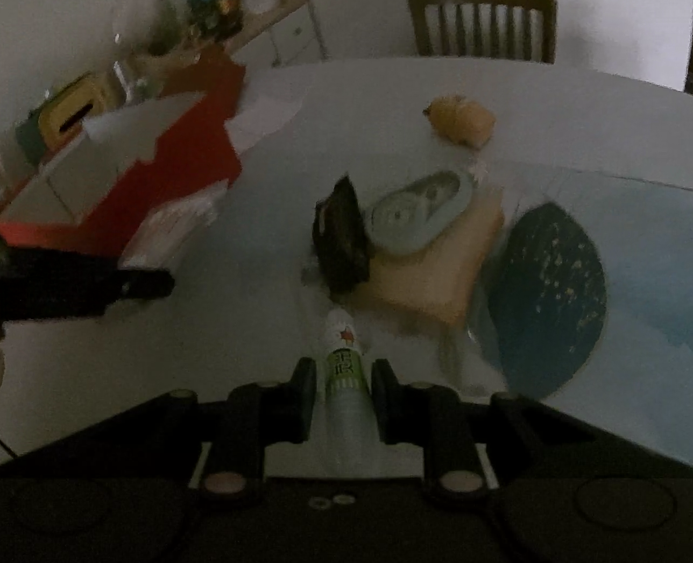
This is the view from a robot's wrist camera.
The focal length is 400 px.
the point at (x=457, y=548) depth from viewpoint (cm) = 4.2
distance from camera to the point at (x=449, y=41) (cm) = 100.8
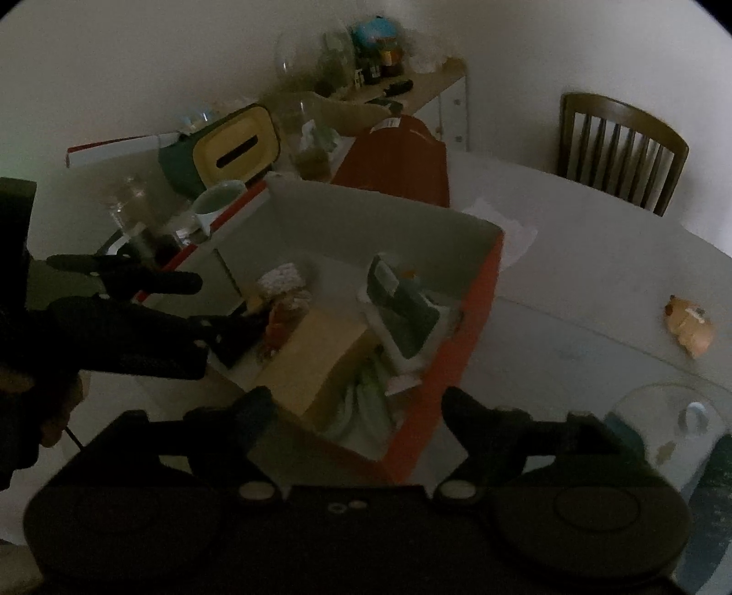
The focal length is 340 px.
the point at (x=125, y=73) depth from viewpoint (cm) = 36.8
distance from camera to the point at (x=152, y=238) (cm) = 36.3
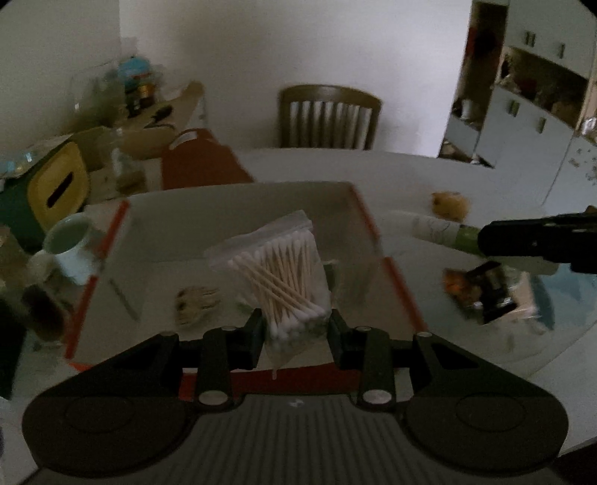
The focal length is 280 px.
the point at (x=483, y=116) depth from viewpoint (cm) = 213.6
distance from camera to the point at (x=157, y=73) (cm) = 83.1
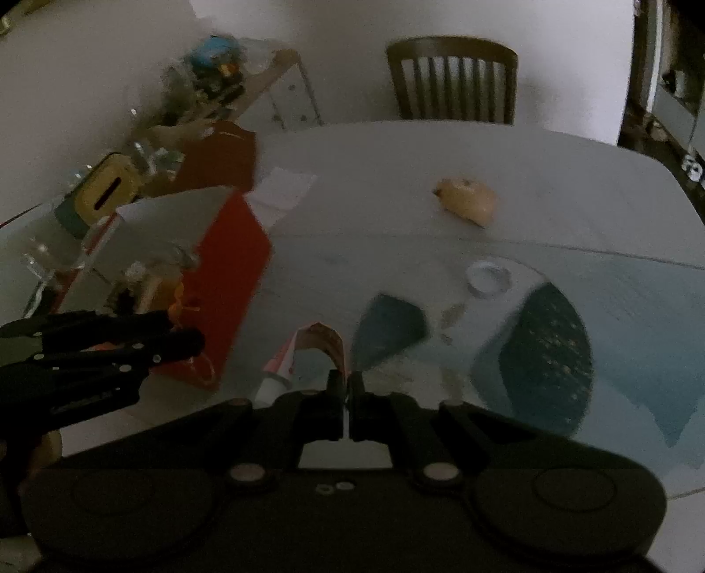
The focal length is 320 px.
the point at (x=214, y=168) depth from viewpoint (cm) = 50.7
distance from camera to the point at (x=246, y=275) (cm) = 35.7
